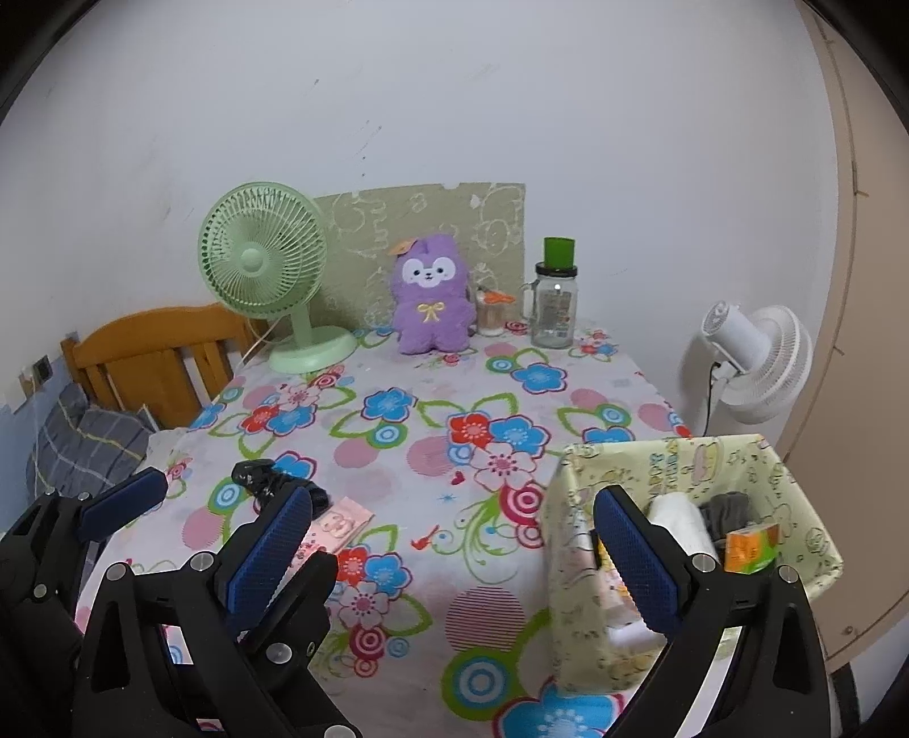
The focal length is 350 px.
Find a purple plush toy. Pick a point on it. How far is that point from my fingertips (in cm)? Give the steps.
Where the fingertips would meet: pixel (454, 485), depth ≈ 12.9 cm
Purple plush toy: pixel (433, 298), depth ≈ 56.0 cm
Ahead = object depth − fingertip depth = 56.0 − 12.9 = 43.1 cm
Right of the fingertips ≈ -3.0 cm
Down from the fingertips ≈ -18.4 cm
Distance = √(ahead² + right² + down²) = √(43.1² + (-3.0)² + (-18.4)²) = 47.0 cm
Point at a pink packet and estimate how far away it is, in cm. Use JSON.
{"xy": [338, 525], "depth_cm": 28.2}
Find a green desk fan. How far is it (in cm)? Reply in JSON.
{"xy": [267, 273], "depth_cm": 42.6}
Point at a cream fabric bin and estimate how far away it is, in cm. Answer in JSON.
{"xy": [682, 472], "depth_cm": 22.6}
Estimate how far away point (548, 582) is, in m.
0.234
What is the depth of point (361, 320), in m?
0.706
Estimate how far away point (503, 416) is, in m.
0.426
